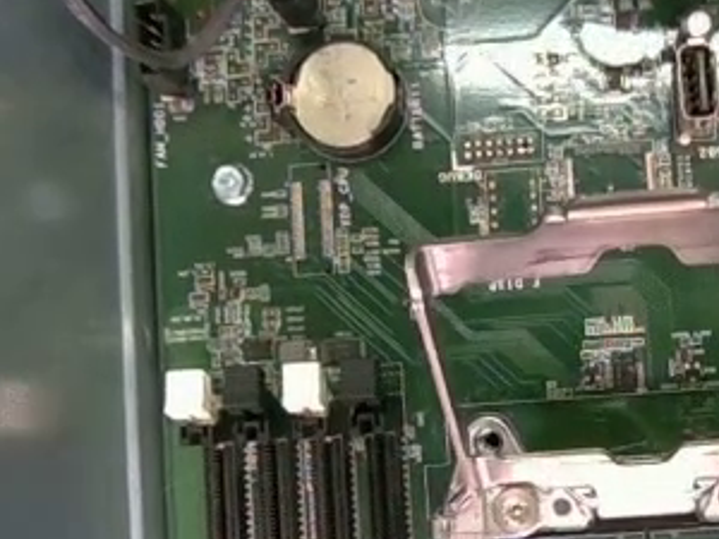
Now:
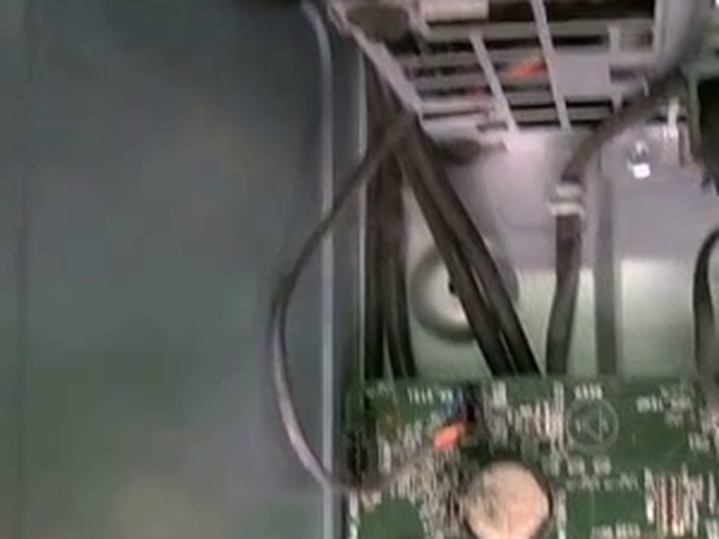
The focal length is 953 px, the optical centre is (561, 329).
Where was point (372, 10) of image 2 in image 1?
out of view
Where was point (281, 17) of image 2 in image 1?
out of view
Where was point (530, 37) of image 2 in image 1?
out of view
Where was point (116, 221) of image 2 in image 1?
out of view
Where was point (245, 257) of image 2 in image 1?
out of view
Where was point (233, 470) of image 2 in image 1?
out of view
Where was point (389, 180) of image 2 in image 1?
out of view
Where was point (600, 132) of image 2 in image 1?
out of view
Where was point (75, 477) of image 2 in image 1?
out of view
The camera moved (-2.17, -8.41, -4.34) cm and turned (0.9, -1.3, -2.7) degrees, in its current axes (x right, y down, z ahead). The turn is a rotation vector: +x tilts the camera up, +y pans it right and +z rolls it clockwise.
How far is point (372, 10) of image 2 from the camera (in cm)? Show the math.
Same point in image 1: out of view, so can't triangulate
Estimated depth: about 16.2 cm
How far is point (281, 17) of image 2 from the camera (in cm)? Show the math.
Same point in image 1: out of view, so can't triangulate
Estimated depth: about 20.1 cm
